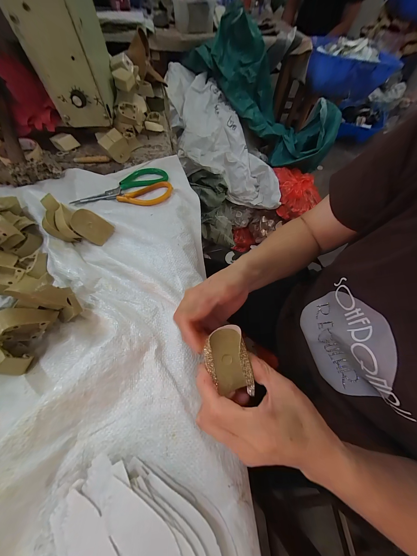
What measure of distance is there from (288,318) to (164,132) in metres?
0.556

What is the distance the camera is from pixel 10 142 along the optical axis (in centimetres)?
38.7

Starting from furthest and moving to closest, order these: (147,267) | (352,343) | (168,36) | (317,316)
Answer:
(168,36) → (147,267) → (317,316) → (352,343)

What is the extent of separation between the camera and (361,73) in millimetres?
1034

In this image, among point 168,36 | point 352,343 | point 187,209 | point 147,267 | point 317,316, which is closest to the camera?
point 352,343

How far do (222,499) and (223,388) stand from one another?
0.389 ft

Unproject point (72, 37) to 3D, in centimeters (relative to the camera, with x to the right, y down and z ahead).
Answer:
(-23.1, -40.9, 31.9)

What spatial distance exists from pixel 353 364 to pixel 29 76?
81.4cm

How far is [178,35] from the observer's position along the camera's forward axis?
0.930m

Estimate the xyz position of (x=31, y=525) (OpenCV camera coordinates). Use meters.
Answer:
(-0.162, 0.227, 0.172)

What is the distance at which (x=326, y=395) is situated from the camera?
0.939ft

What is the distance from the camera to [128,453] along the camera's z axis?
0.200 metres

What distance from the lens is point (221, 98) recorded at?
0.955 metres

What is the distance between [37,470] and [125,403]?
88mm

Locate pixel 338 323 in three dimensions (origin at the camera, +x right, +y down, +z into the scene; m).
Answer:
(0.171, 0.060, 0.248)

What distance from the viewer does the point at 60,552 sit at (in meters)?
0.153

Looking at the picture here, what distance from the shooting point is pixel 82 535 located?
155 mm

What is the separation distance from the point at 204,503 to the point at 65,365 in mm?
210

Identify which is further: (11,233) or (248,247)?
(248,247)

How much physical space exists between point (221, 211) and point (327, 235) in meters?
0.802

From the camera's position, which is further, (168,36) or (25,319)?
(168,36)

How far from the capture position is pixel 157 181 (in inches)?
15.47

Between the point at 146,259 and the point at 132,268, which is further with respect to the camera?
the point at 146,259
